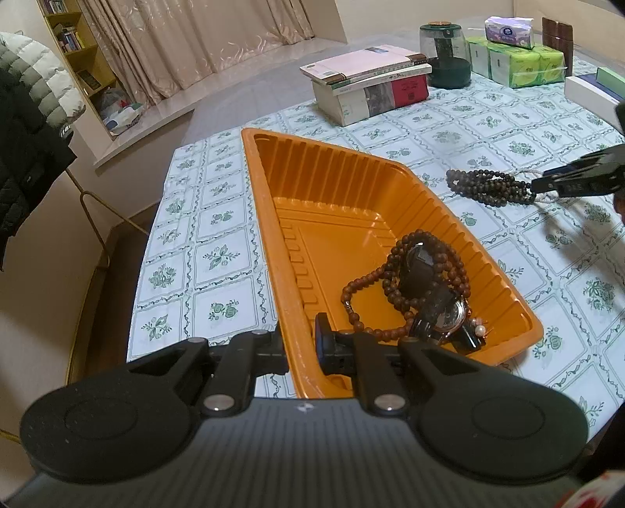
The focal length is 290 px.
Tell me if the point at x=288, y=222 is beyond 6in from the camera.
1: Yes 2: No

1

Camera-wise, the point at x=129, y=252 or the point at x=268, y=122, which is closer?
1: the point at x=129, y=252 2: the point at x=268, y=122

2

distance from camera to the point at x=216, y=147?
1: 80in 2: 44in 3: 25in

3

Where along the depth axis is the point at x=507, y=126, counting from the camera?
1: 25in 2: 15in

2

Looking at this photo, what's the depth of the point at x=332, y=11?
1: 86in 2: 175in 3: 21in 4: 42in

4

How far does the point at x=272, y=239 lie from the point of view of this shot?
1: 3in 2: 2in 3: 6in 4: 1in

3

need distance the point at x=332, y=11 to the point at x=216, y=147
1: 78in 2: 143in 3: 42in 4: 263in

3

